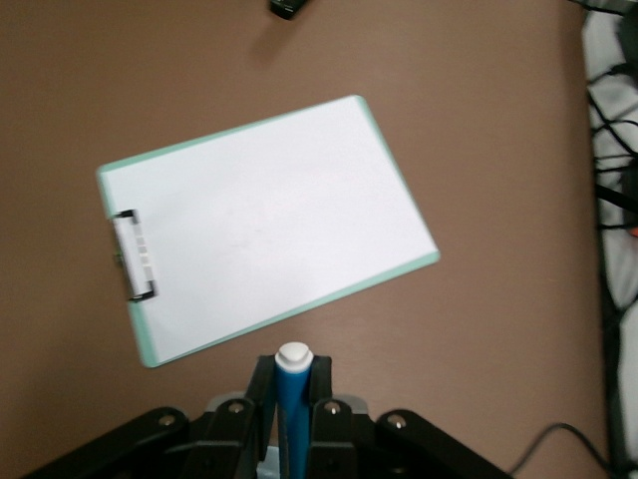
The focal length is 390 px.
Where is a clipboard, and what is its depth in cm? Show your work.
Pixel: (251, 225)
Edges: (124, 267), (397, 168)
Size in the image = sqrt((397 - 124)^2 + (267 - 168)^2) = 290 px
Actual size: about 30.4 cm
Depth = focal length * actual size / size in the image = 390 * 30.4 / 290 = 40.9 cm
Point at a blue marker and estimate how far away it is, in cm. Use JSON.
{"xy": [293, 359], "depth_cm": 14.7}
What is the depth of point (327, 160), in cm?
43.4
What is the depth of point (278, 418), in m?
0.16
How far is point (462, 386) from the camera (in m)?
0.37
